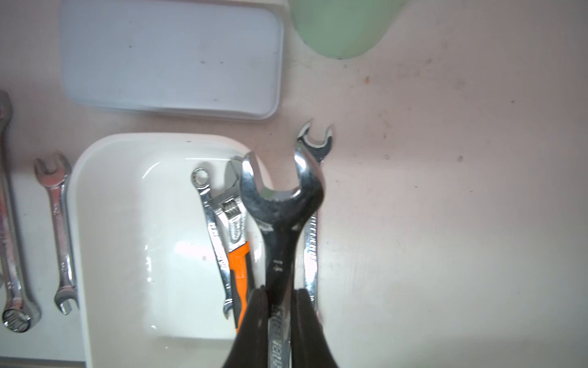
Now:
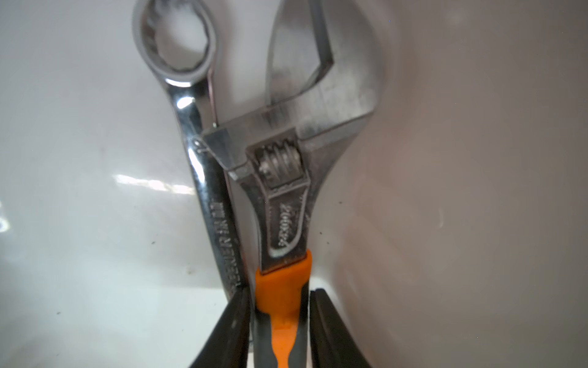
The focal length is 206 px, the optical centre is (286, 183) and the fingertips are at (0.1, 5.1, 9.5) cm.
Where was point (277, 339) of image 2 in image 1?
[239, 284]
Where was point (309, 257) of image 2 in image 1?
[247, 243]
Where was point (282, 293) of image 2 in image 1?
[238, 260]
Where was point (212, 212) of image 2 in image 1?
[210, 226]
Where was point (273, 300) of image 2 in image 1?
[235, 264]
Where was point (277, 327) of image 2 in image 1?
[238, 276]
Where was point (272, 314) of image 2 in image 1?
[235, 270]
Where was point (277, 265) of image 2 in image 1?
[234, 248]
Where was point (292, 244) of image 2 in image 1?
[240, 239]
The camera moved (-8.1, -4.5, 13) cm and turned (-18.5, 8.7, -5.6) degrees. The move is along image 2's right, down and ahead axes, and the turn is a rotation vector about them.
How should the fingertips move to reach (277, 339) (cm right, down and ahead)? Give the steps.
Same point in image 1: (239, 284)
Lens distortion: small
Without the rotation = (239, 284) rotated by (18.5, -8.7, 5.6) degrees = (204, 207)
Disparity in y = 207 - 339 = -132 px
Pixels from centre = 207 - 183 = 24 px
Depth = (focal length · move down - pixels from centre · move ahead) / disparity = (206 · (-4.5) - 24 · 13) / (-132) = (-927 - 312) / (-132) = -1239 / (-132) = 9.4 cm
Right of the camera ≈ -0.4 cm
Down from the camera ≈ 6.6 cm
From the fingertips = (right, down, depth) - fingertips = (-0.4, 6.6, 9.4) - (0.1, 5.1, 9.5) = (-0.5, 1.5, -0.1) cm
If I closed now, would that point be between the fingertips? maybe
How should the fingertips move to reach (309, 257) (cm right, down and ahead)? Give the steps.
Same point in image 1: (247, 243)
Lens distortion: small
Without the rotation = (247, 243) rotated by (18.5, -8.7, 5.6) degrees = (213, 170)
Disparity in x = 213 - 309 = -96 px
Pixels from centre = 213 - 286 = -73 px
Depth = (focal length · move right - pixels from centre · move ahead) / disparity = (206 · (-8.1) - (-73) · 13) / (-96) = (-1668.6 - (-949)) / (-96) = -719.6 / (-96) = 7.5 cm
Right of the camera ≈ 0.8 cm
Down from the camera ≈ 2.5 cm
From the fingertips = (right, down, depth) - fingertips = (0.8, 2.5, 7.5) - (0.1, 5.1, 9.5) = (0.7, -2.6, -2.0) cm
If I closed now, would that point be between the fingertips? no
